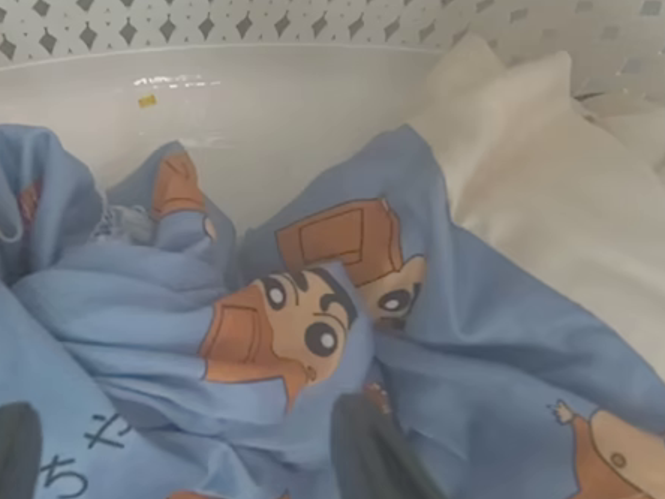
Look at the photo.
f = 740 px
> Locate any blue clothes with one point.
(x=149, y=322)
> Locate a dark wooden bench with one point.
dark wooden bench not visible
